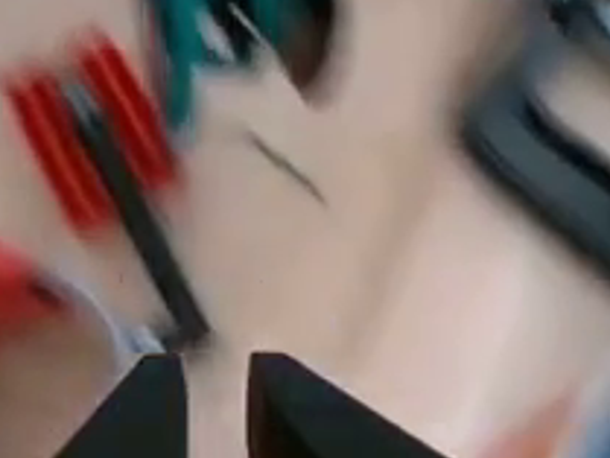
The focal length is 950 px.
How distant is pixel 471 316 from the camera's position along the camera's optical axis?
1.103ft

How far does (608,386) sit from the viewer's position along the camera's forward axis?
0.323 m

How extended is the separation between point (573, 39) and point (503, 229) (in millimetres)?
74

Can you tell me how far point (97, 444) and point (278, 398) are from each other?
20mm

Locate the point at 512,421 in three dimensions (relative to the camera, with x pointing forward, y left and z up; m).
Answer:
(0.325, -0.065, -0.063)

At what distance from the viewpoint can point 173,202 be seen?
33.9cm

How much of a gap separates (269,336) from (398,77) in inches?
4.37

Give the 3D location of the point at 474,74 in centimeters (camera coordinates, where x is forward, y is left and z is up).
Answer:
(36.0, -5.9, 5.6)

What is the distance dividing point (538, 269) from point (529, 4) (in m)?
0.103

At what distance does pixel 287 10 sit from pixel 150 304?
158 millimetres

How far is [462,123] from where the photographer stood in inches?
13.93

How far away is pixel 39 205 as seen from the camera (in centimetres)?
33.3

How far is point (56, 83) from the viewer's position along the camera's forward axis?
0.330 m

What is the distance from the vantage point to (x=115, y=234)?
33.1 cm

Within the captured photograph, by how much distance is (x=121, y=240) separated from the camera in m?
0.331

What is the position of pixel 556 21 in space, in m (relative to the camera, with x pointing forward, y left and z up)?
(0.364, -0.087, 0.074)

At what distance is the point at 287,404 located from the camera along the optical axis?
89mm

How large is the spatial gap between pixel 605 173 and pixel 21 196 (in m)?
0.203
